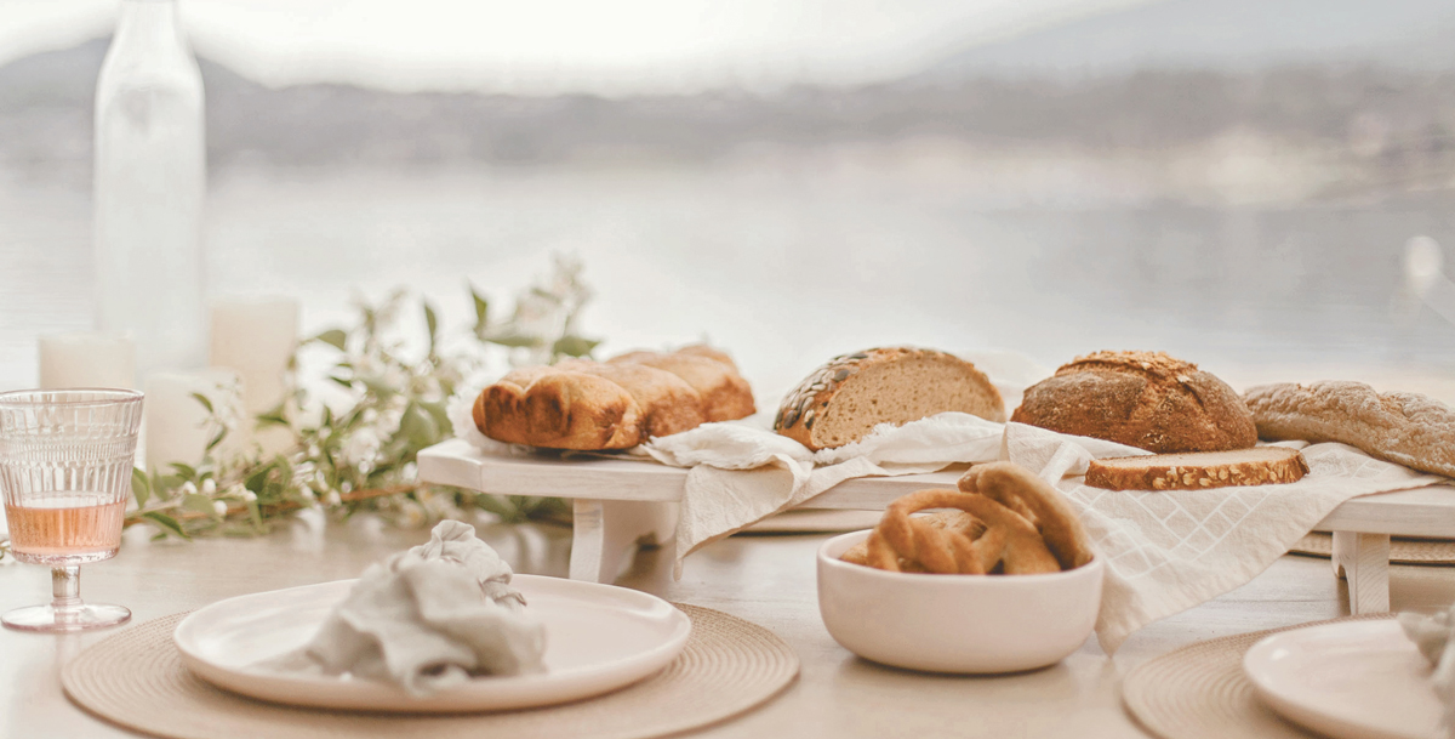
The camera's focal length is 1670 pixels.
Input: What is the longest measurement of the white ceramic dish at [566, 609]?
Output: 283 millimeters
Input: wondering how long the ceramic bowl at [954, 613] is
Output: 151 millimeters
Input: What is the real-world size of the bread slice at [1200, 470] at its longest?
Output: 137 millimeters
